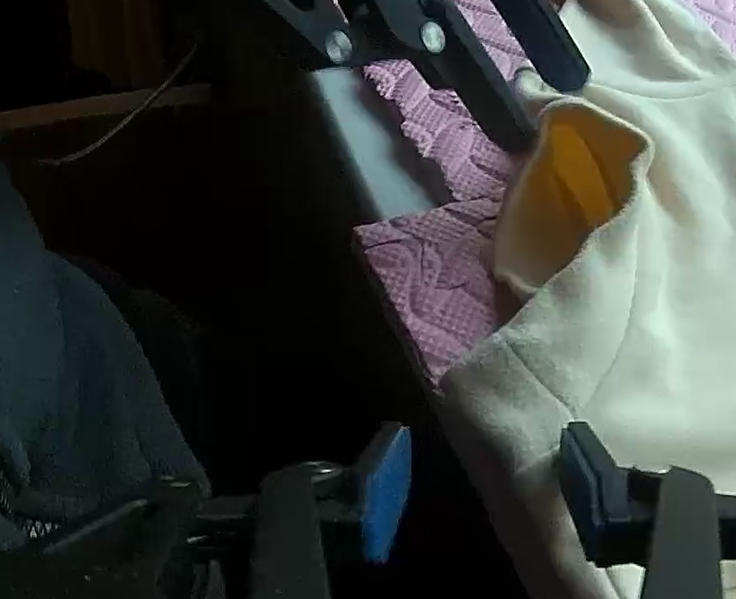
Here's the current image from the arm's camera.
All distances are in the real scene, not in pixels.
need distance pixel (448,268) to pixel (663,478)
No need to be exact. Write numbers in words.
Answer: five inches
What's the camera depth reading for pixel (324,89)? No need to be exact. Write numbers in words.
Answer: eleven inches
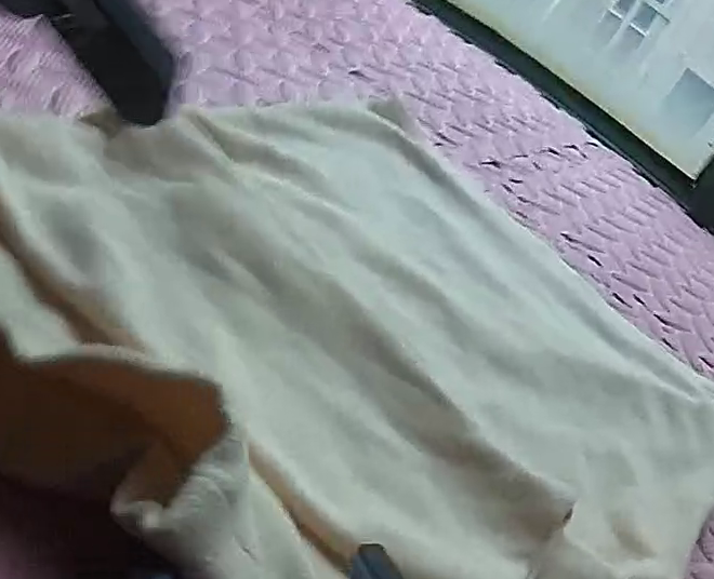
need distance pixel (84,131) to pixel (279,96)
No need to be exact. Write numbers in words.
Answer: seven inches
What's the camera depth reading for pixel (84,131)? No need to be exact. Write numbers in words.
Answer: eleven inches
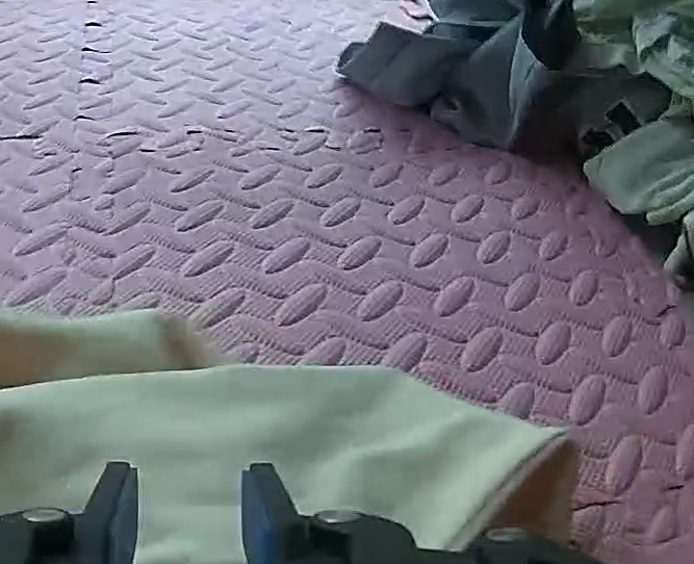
need distance pixel (279,287) to pixel (92,157)
No need to be exact. Write numbers in words.
Answer: six inches
What's the camera depth reading for pixel (92,157)? No need to be exact. Write numbers in words.
Answer: seventeen inches
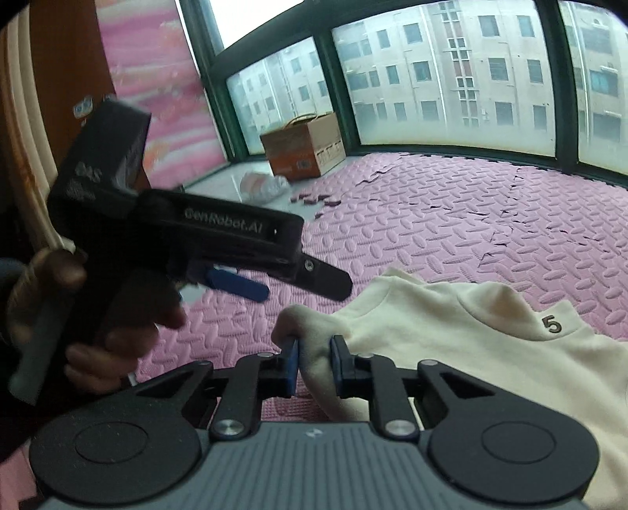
need distance pixel (336,476) to pixel (267,366)
No need to be exact. Write numbers in words.
Answer: two inches
What's the camera depth reading for pixel (374,60)? No need to be exact. Write numbers in words.
Answer: twenty-five inches
